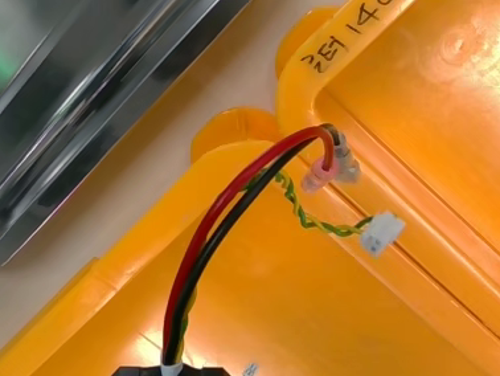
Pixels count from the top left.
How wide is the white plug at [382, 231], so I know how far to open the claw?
Something like 12 mm.

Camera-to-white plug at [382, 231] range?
195 mm or so.

